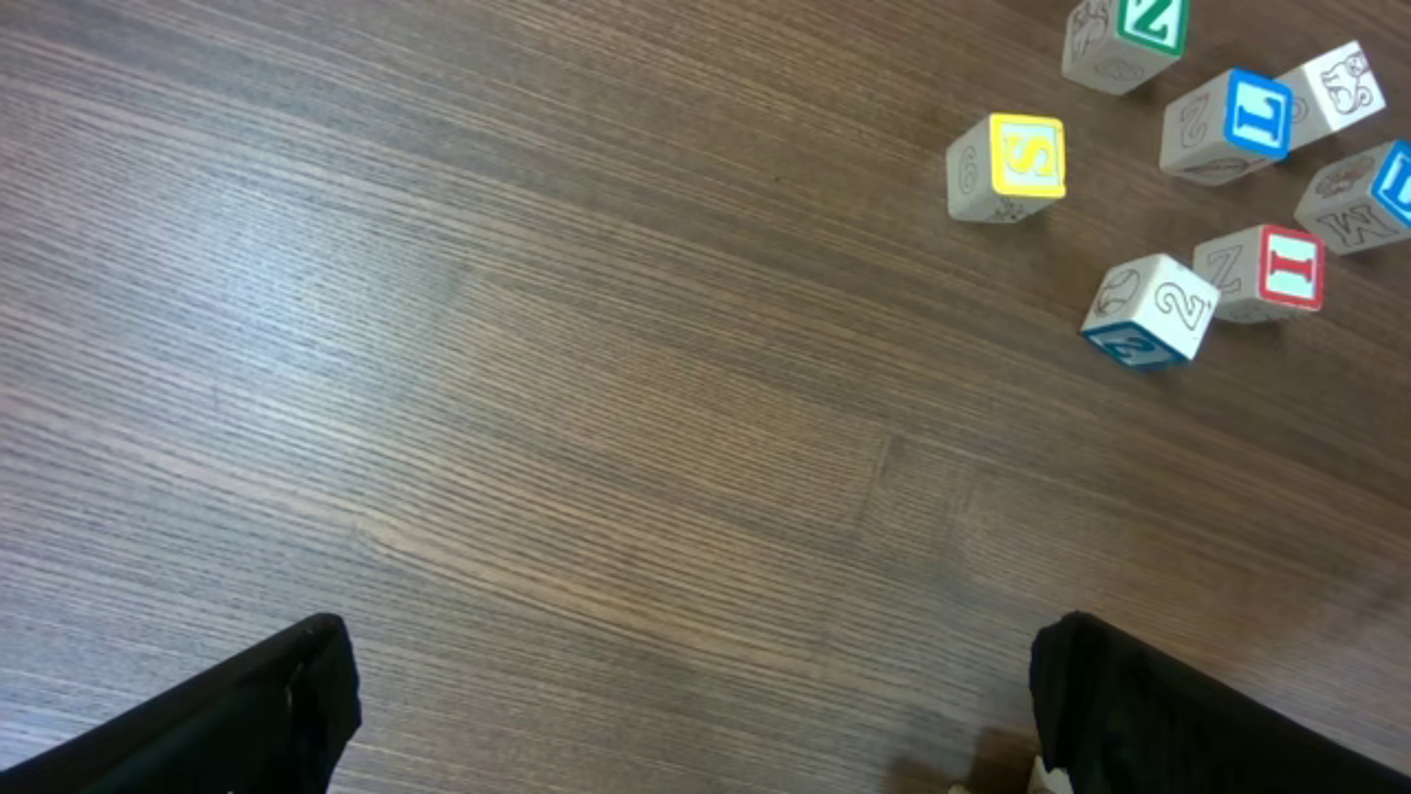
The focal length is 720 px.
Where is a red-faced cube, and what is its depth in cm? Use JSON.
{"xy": [1266, 263], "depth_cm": 27.1}
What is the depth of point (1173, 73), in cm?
30.8
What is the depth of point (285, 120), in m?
0.237
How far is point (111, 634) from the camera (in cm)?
21.3
